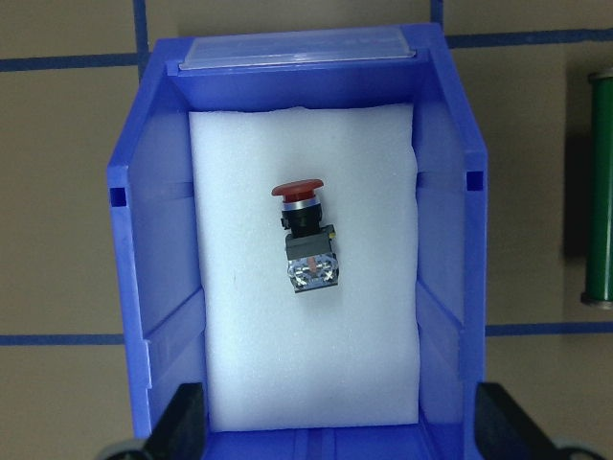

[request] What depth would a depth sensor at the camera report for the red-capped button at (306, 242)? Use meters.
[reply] 0.316 meters.
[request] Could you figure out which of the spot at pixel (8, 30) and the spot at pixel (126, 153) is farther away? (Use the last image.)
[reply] The spot at pixel (8, 30).
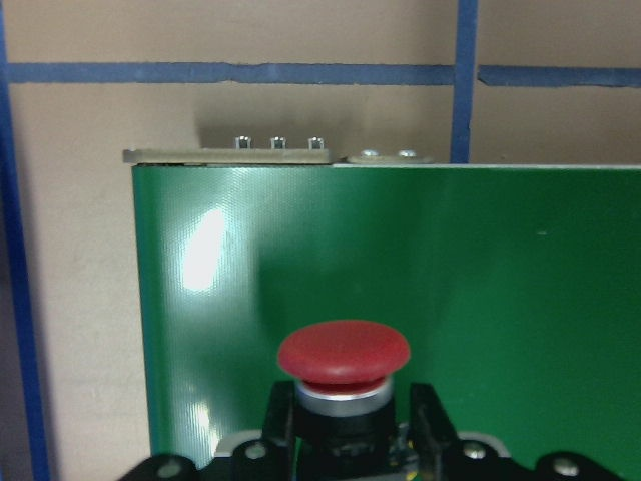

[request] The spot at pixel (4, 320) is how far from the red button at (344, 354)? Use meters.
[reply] 0.217 meters.
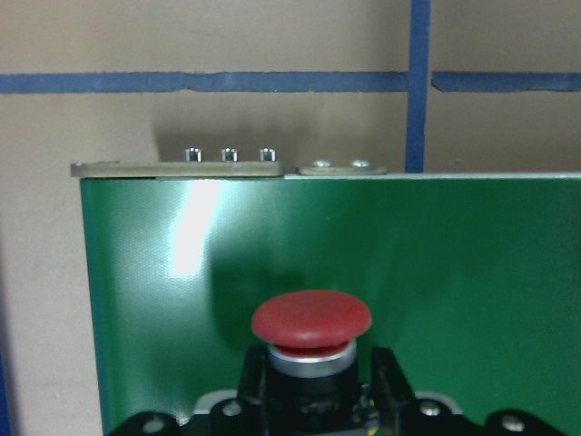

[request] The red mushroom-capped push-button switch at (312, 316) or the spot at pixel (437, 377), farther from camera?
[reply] The spot at pixel (437, 377).
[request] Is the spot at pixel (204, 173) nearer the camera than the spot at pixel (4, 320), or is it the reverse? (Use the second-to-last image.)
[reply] The spot at pixel (204, 173).
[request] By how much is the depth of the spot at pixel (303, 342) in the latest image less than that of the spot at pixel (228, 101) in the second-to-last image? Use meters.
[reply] 0.107 meters.
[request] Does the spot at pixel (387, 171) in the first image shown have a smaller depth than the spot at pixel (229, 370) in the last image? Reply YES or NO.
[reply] NO.
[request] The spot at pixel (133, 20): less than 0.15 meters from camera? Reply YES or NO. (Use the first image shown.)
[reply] NO.
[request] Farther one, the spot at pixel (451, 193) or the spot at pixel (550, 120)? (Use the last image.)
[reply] The spot at pixel (550, 120).
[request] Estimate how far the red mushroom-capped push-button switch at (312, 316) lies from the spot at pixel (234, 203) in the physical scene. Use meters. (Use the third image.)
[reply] 0.052 meters.
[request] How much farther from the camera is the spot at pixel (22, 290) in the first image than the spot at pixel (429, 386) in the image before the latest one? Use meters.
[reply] 0.238 meters.
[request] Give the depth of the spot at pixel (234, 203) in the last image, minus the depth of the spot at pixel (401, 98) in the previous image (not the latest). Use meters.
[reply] -0.081 meters.
